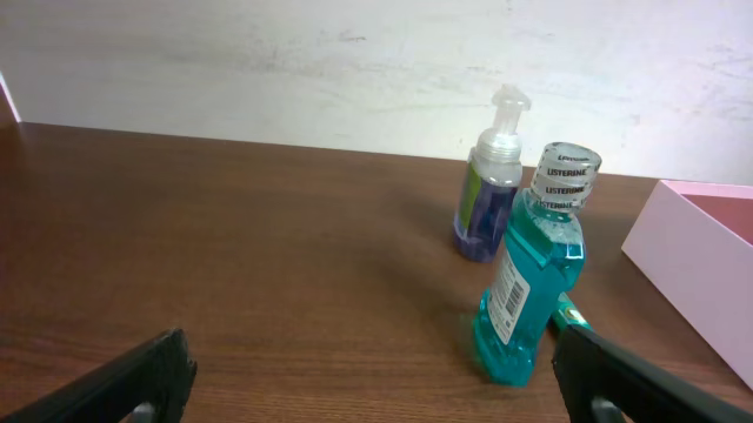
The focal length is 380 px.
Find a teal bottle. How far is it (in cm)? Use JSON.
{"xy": [542, 263], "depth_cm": 22.5}
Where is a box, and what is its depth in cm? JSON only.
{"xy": [688, 241], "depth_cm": 35.9}
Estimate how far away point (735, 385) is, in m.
0.300
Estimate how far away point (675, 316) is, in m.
0.362
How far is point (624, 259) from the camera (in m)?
0.436
